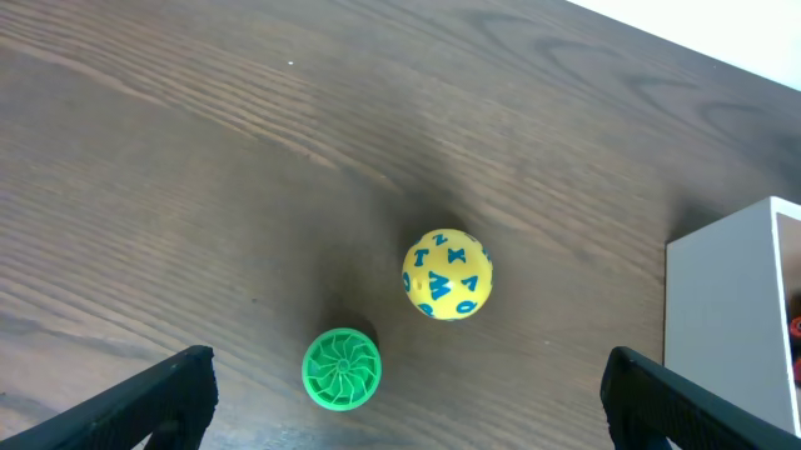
**Question:** I need the green ribbed disc lined up with the gripper without moving the gripper. Should I move it left or right, as it appears in the image?
**Answer:** right

**Question:** For avoiding the ball, which lateral direction is correct for the gripper?
**Answer:** left

**Question:** After the gripper moves 5.9 centimeters in its pointing direction, are the fingertips beyond the point level with the green ribbed disc? (yes/no)
**Answer:** no

